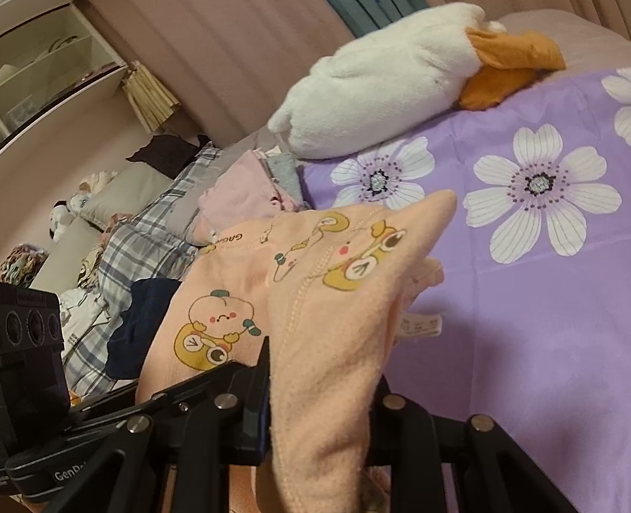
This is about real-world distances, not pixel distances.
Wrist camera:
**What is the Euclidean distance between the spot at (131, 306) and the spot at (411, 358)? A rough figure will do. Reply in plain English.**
About 31 inches.

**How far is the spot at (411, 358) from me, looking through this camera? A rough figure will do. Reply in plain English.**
Somewhere near 11 inches.

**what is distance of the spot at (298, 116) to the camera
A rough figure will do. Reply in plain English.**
Its depth is about 22 inches.

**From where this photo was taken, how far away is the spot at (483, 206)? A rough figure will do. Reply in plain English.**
14 inches or so.

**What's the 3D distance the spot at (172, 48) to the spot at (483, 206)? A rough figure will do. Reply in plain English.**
Around 67 inches.

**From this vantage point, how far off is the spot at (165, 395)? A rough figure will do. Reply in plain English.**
4 inches.

